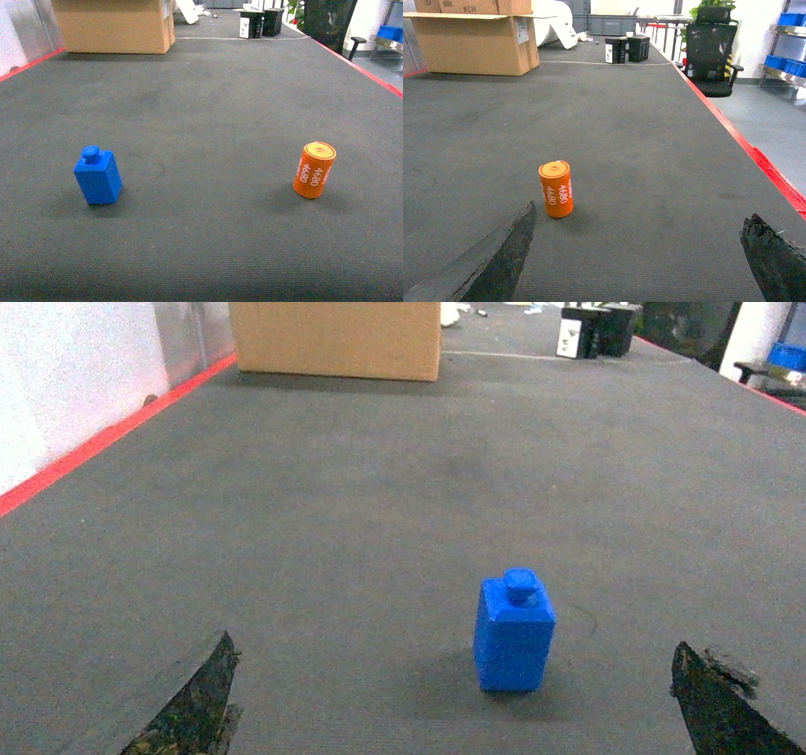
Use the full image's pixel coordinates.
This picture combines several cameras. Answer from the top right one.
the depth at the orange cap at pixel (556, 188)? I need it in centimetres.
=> ~36.5 cm
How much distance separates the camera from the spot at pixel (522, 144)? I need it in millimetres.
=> ~610 mm
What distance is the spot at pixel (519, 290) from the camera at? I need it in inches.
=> ~12.0 in
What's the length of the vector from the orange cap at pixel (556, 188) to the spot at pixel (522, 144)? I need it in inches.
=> ~11.4 in
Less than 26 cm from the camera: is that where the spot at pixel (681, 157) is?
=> no
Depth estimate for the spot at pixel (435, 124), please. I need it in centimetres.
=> ~70.0 cm
